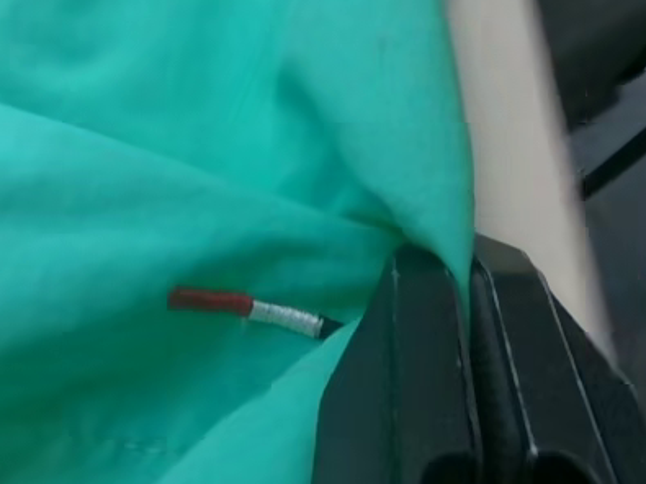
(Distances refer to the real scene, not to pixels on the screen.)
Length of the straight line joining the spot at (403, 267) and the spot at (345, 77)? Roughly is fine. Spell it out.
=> thirty-two millimetres
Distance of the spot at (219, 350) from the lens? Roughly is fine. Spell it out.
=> ninety-eight millimetres
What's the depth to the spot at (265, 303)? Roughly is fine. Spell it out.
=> ninety-seven millimetres
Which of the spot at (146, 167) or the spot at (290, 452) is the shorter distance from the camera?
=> the spot at (290, 452)
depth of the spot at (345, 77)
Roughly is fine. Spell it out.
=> ninety-four millimetres
